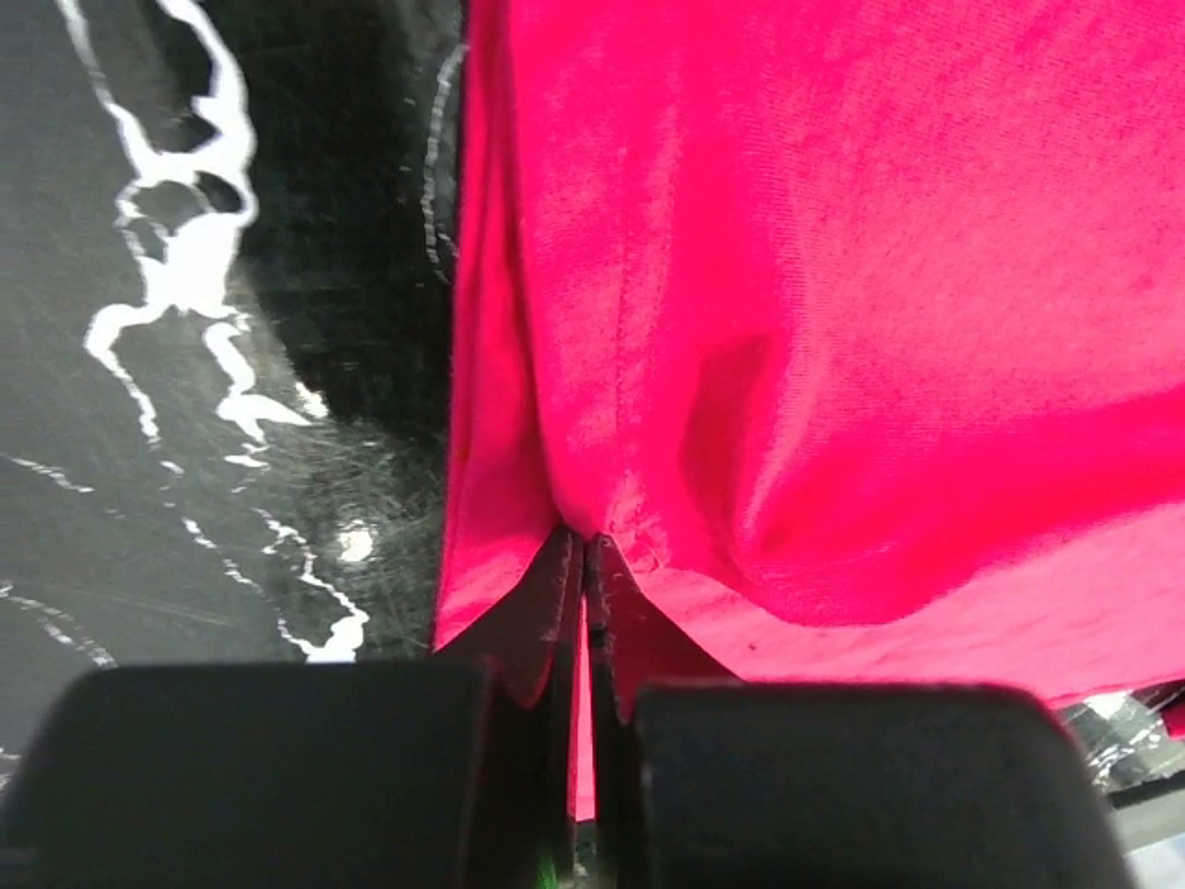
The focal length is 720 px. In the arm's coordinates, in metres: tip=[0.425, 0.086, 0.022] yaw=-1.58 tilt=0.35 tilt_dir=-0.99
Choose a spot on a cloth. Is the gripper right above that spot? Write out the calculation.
Cloth: at (821, 286)
Going straight down, the gripper lands at: (576, 520)
Gap right in the image ≈ 0.047 m
Gap up in the image ≈ 0.050 m
Image right, in the arm's axes = (cos(yaw), sin(yaw)) = (cos(-1.58), sin(-1.58)) = (-0.009, -1.000)
Image up, in the arm's axes = (-sin(yaw), cos(yaw)) = (1.000, -0.009)
Move = gap right × image right + gap up × image up = 0.047 × (-0.009, -1.000) + 0.050 × (1.000, -0.009) = (0.050, -0.047) m
Target = tip + move = (0.425, 0.086) + (0.050, -0.047) = (0.475, 0.039) m
Distance to move = √(0.050² + (-0.047)²) = 0.069 m
Lined up (within 0.02 m)? 0.069 ≥ 0.02, so no
